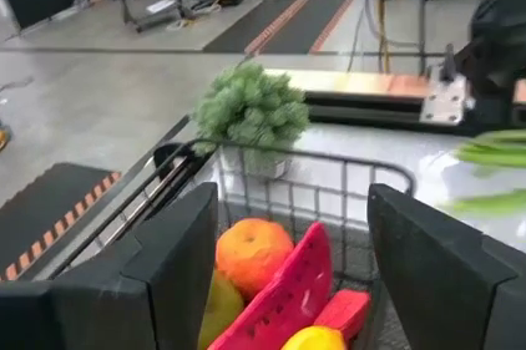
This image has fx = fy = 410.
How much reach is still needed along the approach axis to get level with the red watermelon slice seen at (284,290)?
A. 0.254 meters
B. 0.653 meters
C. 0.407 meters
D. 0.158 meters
D.

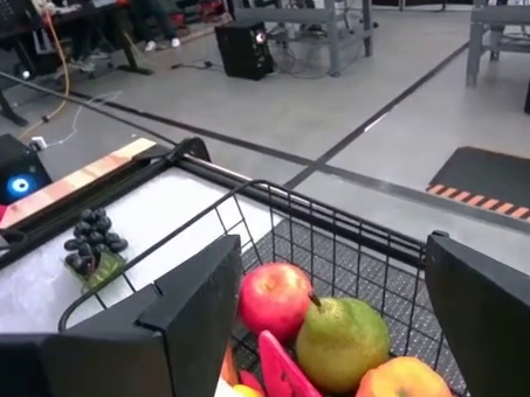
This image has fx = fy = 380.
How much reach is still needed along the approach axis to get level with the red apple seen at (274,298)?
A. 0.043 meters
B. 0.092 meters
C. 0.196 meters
C.

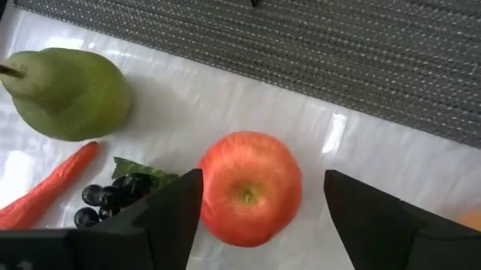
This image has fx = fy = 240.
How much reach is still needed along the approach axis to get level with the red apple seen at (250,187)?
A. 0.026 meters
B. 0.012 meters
A.

